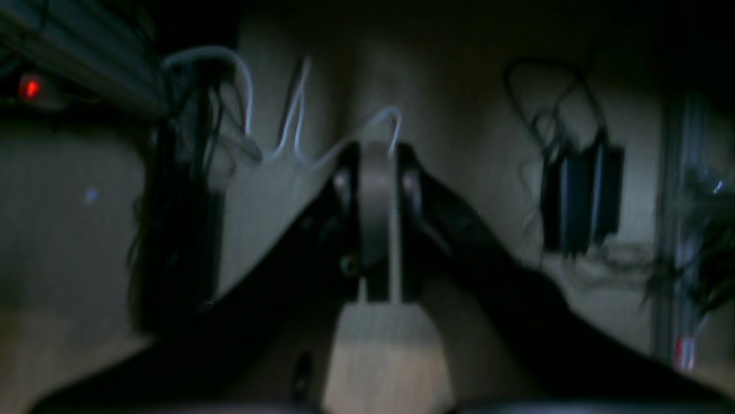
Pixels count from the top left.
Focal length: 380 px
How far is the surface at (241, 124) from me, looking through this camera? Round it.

58 cm

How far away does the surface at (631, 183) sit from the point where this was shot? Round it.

62 cm

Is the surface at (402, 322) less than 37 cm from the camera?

no

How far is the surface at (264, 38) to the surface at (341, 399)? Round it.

55 cm

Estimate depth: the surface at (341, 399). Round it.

58 cm

